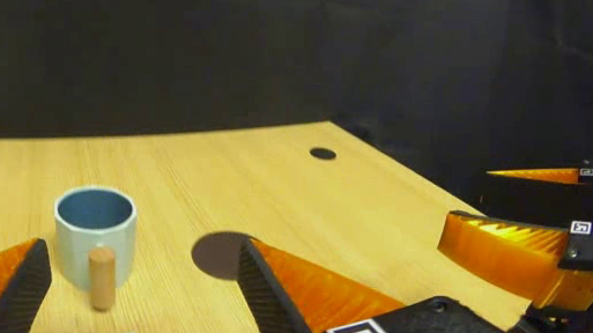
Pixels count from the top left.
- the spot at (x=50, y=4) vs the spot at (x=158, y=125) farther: spot at (x=158, y=125)
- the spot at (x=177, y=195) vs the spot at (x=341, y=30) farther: spot at (x=341, y=30)
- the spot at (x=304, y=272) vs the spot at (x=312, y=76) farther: spot at (x=312, y=76)
